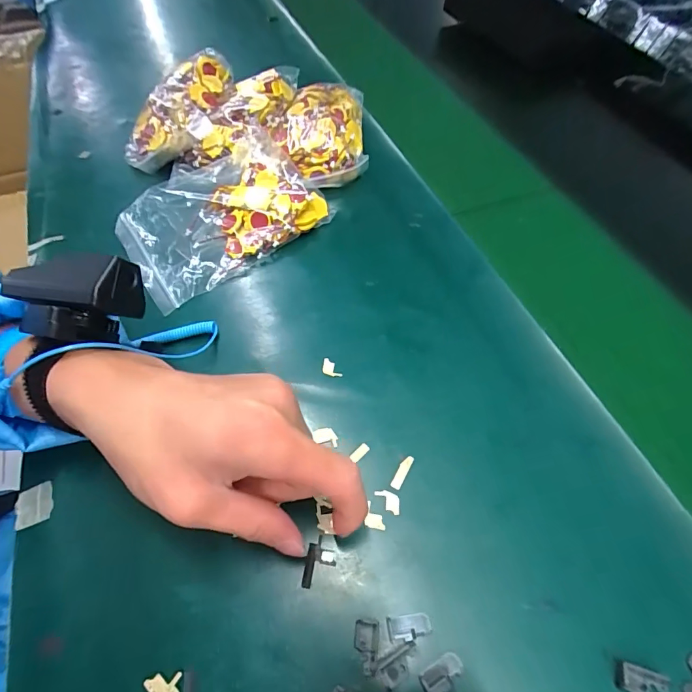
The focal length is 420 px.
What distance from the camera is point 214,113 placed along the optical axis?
1.340 ft

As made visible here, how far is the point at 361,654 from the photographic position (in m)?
0.206

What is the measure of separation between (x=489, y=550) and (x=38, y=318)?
0.289 m

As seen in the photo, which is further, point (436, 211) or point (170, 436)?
point (436, 211)

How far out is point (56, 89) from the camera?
540 millimetres

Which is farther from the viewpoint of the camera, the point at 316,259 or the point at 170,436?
the point at 316,259

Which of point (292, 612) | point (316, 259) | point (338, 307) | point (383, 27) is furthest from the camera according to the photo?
point (383, 27)

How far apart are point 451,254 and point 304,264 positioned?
0.404 ft

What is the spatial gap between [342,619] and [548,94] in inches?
30.65

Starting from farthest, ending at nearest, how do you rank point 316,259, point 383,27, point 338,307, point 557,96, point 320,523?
point 383,27 > point 557,96 > point 316,259 > point 338,307 > point 320,523

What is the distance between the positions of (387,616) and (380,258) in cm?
25.5

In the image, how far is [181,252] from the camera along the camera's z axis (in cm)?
36.1

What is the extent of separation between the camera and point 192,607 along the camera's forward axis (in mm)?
221

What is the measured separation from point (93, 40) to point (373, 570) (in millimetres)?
926

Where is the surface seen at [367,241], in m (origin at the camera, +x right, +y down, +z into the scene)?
(0.019, -0.092, 0.371)

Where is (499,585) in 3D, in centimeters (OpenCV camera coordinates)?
(8.1, 12.7, 22.3)

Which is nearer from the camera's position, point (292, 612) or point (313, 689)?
point (313, 689)

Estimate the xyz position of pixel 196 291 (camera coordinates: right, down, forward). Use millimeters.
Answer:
(-120, -44, 339)

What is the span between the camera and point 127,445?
0.594 ft

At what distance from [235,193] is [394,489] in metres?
0.277

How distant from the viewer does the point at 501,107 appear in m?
0.734

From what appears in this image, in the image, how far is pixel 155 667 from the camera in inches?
8.12

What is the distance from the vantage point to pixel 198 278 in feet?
1.119
